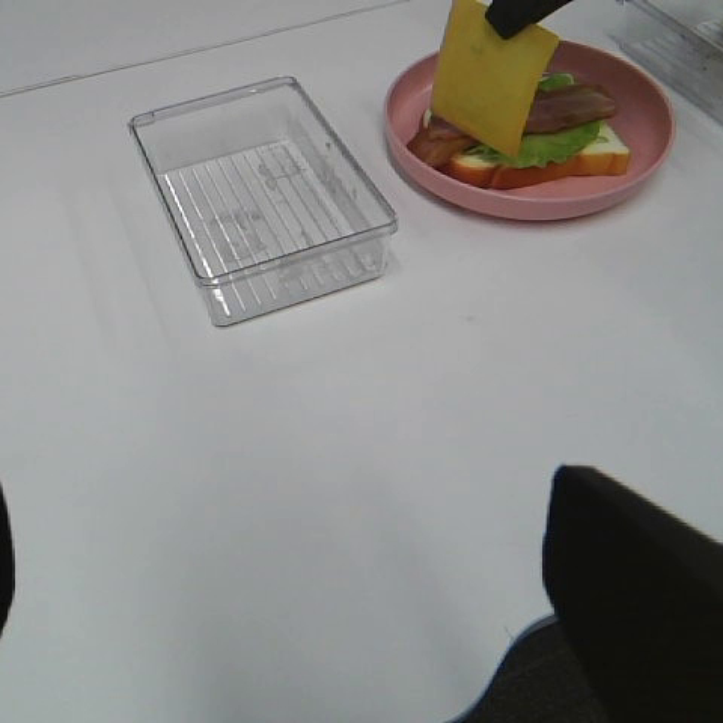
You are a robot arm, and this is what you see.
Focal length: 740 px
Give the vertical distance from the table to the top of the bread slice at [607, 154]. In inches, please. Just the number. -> 1.0
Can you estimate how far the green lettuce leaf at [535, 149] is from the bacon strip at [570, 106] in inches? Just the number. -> 1.8
